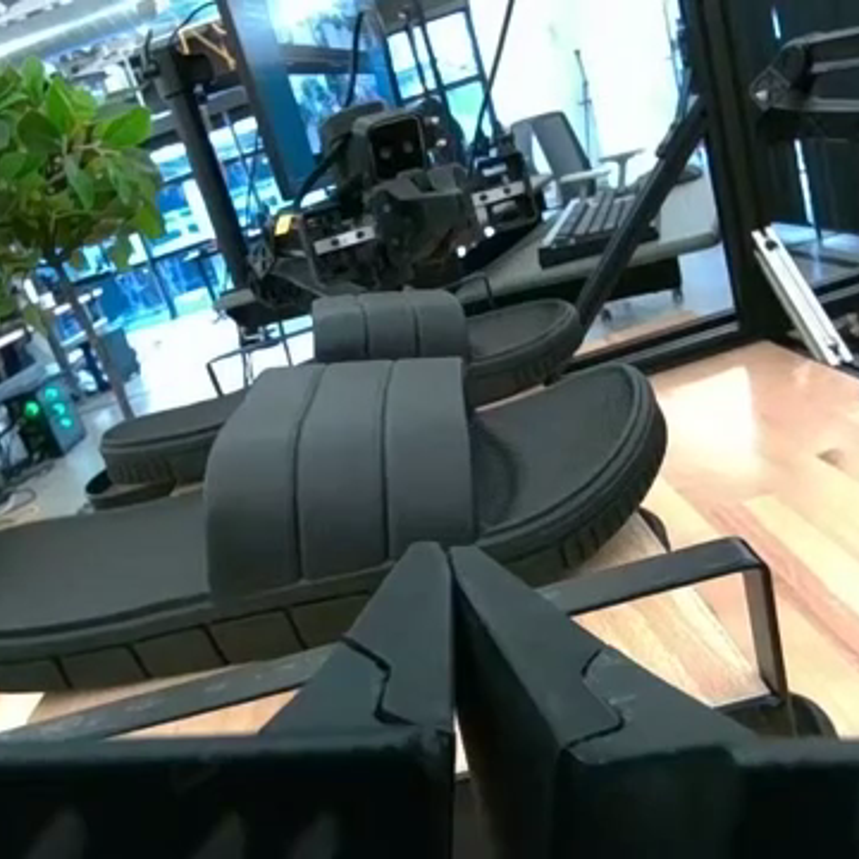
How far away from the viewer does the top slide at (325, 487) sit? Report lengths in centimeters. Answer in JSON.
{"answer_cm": 21.0}
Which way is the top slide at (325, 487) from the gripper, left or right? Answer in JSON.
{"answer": "left"}
